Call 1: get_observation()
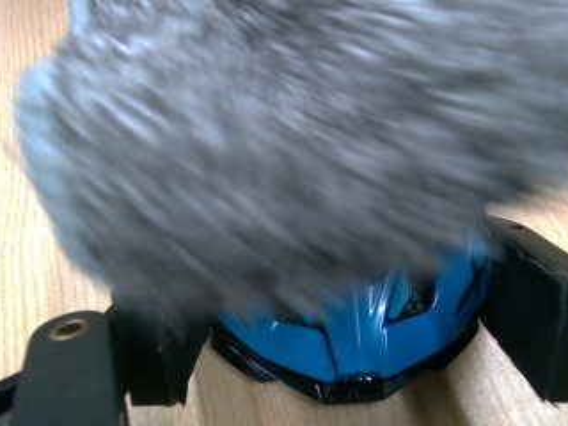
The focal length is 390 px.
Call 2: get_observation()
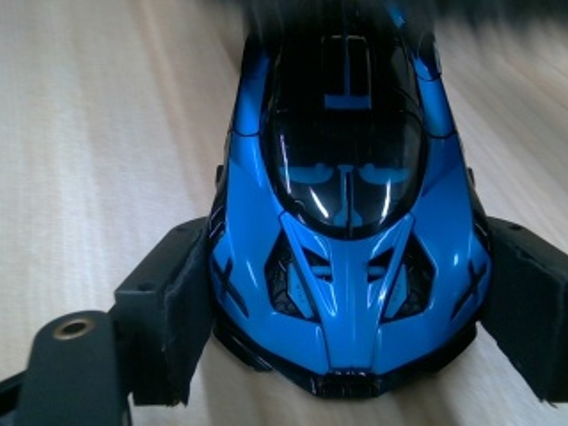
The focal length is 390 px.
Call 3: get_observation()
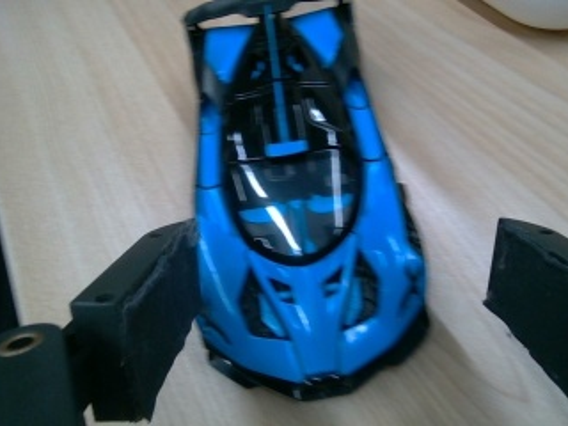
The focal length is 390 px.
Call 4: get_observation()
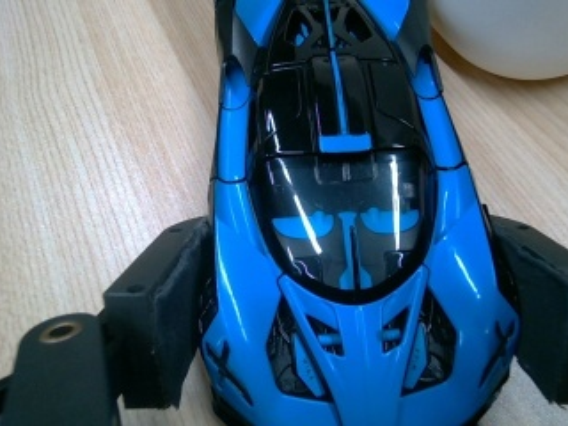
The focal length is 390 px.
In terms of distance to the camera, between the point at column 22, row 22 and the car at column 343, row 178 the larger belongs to the point at column 22, row 22.
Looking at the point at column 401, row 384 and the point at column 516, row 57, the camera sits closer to the point at column 401, row 384.
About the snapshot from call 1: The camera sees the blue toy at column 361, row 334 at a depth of 7.2 cm.
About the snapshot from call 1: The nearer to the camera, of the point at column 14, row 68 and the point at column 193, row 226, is the point at column 193, row 226.
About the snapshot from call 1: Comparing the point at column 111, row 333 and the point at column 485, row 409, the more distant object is the point at column 485, row 409.
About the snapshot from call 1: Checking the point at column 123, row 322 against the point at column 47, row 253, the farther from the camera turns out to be the point at column 47, row 253.
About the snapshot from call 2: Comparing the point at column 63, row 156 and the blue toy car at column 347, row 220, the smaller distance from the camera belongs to the blue toy car at column 347, row 220.
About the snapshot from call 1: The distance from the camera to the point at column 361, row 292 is 7.3 cm.
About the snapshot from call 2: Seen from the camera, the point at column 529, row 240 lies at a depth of 7.4 cm.
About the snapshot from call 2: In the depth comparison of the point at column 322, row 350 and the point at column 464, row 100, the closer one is the point at column 322, row 350.
